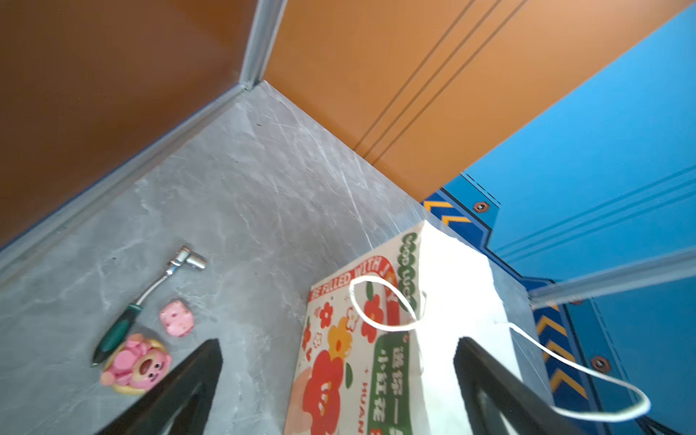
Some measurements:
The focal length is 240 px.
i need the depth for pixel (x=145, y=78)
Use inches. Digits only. 14.2
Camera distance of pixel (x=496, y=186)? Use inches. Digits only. 27.4
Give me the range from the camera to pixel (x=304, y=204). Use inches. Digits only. 21.2
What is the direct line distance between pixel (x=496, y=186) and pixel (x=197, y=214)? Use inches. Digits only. 29.5
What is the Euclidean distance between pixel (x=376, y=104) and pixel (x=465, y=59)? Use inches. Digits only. 8.5
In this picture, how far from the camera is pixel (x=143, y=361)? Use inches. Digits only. 10.7
